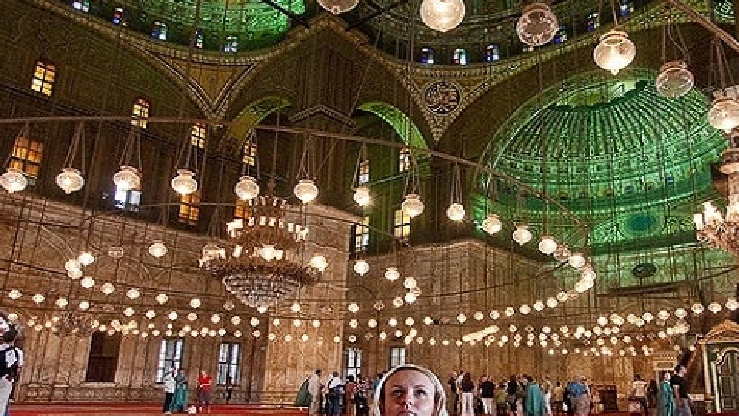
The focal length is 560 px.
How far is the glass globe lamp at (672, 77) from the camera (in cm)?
410.5
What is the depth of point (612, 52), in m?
3.68
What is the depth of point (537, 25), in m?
3.60
